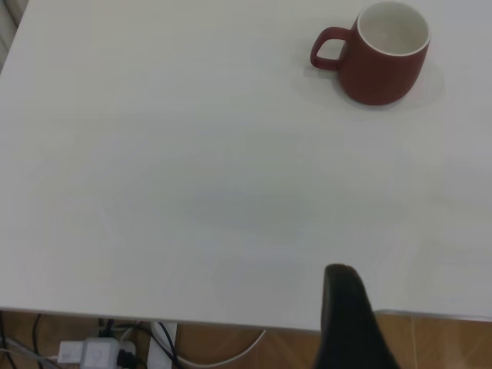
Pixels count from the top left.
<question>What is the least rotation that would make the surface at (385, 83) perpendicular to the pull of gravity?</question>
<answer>89 degrees.</answer>
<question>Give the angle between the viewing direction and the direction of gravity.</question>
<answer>26 degrees.</answer>
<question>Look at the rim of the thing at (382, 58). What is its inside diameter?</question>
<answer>70 mm.</answer>
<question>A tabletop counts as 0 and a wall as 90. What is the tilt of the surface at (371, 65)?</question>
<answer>90 degrees.</answer>
